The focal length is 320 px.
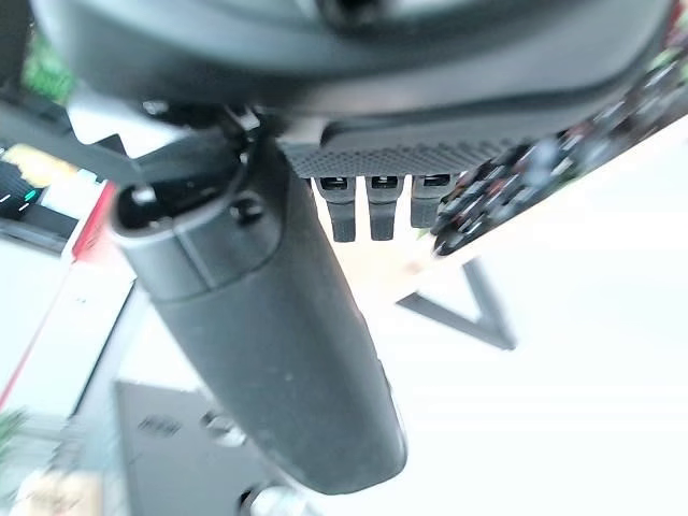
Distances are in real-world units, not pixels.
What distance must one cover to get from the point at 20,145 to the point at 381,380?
10.57 inches

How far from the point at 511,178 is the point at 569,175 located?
0.03m

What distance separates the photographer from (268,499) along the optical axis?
71.3 centimetres

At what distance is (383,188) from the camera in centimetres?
14.4

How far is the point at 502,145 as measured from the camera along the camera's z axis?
0.06m

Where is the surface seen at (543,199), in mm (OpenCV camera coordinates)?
(136, -46, 218)

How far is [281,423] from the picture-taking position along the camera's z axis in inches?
2.69

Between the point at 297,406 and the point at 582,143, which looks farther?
the point at 582,143

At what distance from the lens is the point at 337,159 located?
7.9cm

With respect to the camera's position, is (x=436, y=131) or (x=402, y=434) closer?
(x=436, y=131)

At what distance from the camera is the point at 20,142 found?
0.662ft

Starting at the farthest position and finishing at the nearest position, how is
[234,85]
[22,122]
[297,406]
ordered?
1. [22,122]
2. [297,406]
3. [234,85]

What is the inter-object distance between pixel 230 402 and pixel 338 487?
0.04 metres

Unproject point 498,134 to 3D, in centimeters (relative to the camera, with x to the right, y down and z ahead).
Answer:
(2.8, -2.4, 5.8)

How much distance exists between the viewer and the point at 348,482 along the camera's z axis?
0.264 feet

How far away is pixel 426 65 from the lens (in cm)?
4.3

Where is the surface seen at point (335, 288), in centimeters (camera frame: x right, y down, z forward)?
(-0.1, 0.4, 6.8)

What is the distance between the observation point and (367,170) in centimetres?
8.7

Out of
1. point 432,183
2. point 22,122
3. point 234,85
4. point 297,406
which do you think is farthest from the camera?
point 22,122

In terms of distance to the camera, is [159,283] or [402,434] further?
[402,434]

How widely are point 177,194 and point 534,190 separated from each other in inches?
9.26

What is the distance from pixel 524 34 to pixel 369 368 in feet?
0.22

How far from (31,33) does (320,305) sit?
24.0 cm
